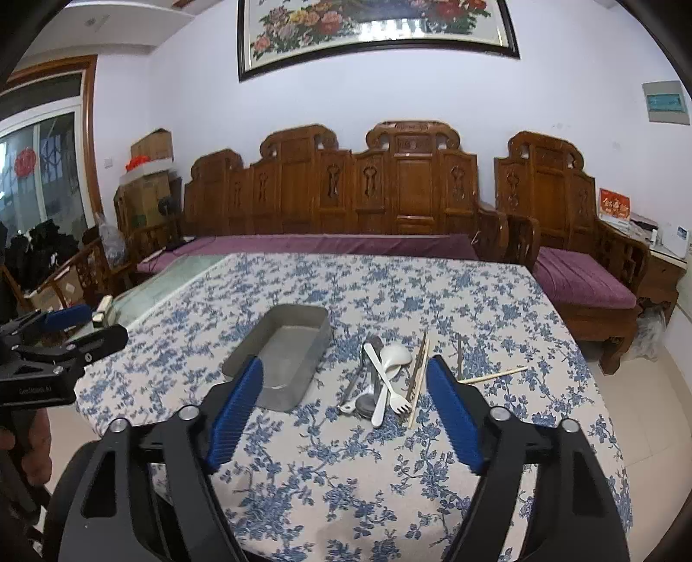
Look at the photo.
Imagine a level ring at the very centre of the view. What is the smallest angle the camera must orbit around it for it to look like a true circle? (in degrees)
roughly 64 deg
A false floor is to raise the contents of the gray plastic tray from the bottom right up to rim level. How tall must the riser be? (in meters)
roughly 0.05 m
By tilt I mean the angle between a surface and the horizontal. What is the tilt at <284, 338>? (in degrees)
roughly 2 deg
